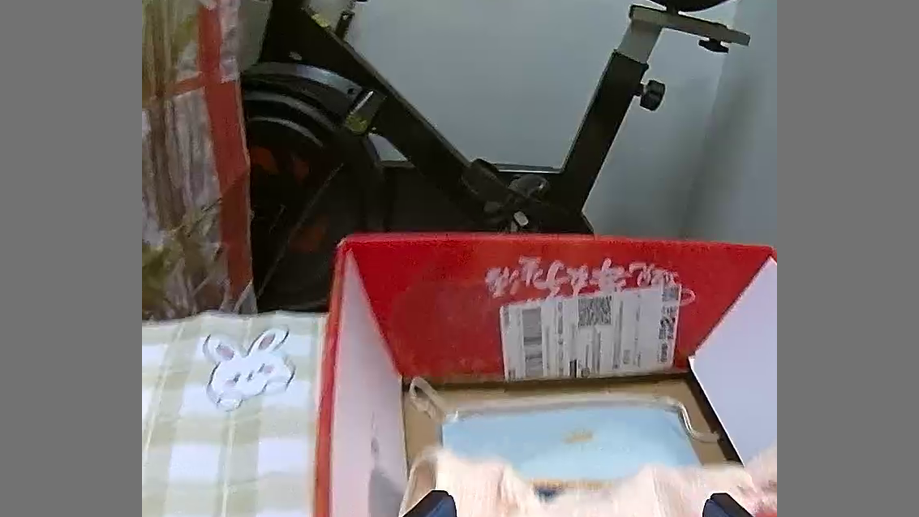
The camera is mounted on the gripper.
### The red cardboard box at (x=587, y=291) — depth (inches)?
about 15.9 inches

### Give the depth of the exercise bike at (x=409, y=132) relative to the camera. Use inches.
about 42.2 inches

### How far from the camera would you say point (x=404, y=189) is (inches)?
about 45.6 inches

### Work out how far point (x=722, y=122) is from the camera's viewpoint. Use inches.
about 46.4 inches

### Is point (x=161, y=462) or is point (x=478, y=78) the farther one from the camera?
point (x=478, y=78)

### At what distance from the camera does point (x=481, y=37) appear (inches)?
about 48.7 inches

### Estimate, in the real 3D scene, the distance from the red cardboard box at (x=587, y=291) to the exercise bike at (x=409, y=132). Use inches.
about 28.9 inches

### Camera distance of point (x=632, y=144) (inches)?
about 51.6 inches

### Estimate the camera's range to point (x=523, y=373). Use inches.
about 17.0 inches

